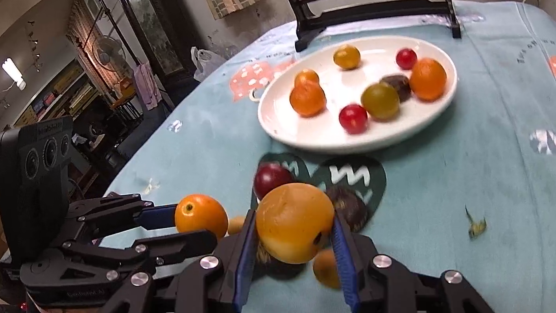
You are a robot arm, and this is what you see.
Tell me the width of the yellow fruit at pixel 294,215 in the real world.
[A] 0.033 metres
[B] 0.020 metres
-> [A] 0.033 metres
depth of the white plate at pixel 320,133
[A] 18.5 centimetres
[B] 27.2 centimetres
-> [B] 27.2 centimetres
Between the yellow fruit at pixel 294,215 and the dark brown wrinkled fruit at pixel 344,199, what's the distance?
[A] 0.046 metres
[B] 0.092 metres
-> [B] 0.092 metres
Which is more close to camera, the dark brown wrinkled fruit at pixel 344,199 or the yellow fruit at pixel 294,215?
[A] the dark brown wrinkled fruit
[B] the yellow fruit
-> [B] the yellow fruit
